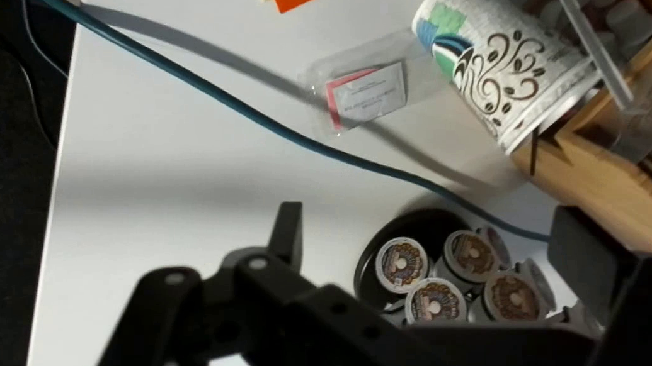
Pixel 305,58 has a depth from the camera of 36.1 cm.
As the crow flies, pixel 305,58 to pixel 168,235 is 18.9 cm.
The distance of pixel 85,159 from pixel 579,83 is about 34.3 cm.
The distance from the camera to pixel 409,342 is 8.0 cm.
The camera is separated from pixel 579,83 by 28.3 cm.
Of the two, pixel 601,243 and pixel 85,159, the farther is pixel 85,159.
